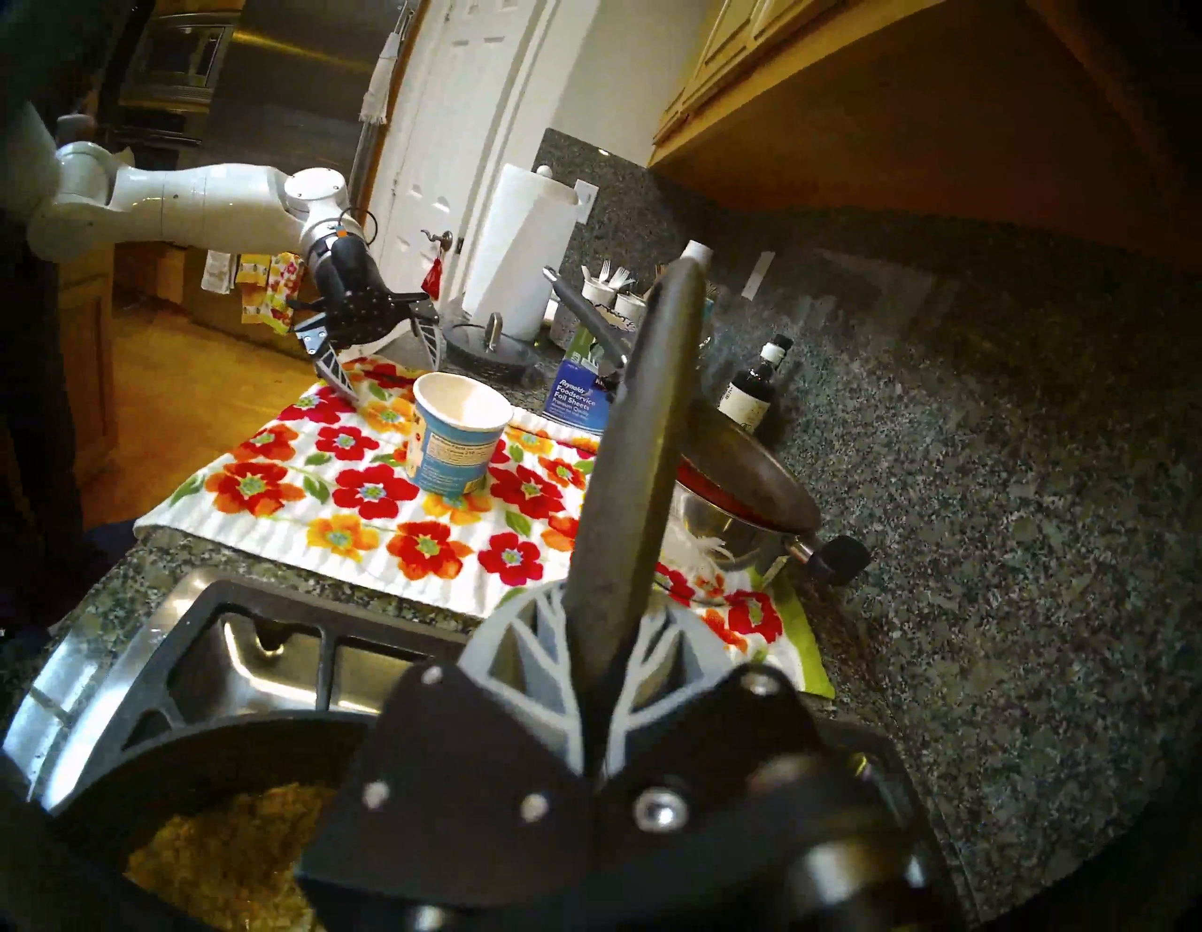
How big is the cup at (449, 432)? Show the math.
Real size ≈ 11.5 cm
Edges: (426, 489), (472, 378)
Size in pixels = √((472 - 426)² + (489 - 378)²) = 120 px
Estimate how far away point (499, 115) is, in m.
1.339
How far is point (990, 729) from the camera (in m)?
0.283
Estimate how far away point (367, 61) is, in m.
1.657
